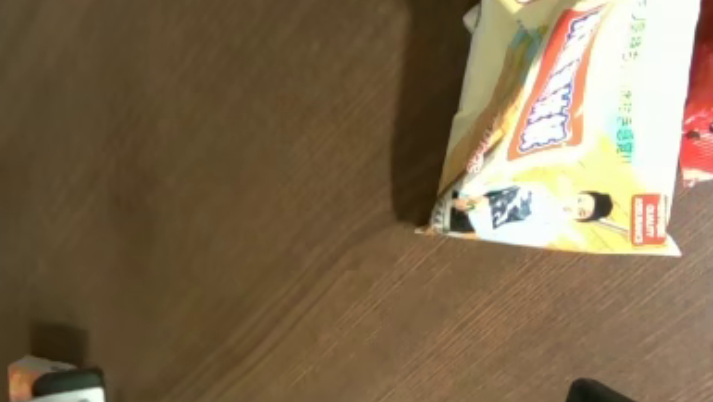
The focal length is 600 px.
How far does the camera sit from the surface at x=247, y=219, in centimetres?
41.1 cm
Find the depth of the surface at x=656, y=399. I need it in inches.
14.5 in
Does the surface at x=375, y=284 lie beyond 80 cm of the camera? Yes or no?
no
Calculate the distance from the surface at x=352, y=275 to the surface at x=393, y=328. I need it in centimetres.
4.3 cm
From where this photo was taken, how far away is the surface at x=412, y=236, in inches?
15.3 in
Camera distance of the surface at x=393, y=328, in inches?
15.7 in
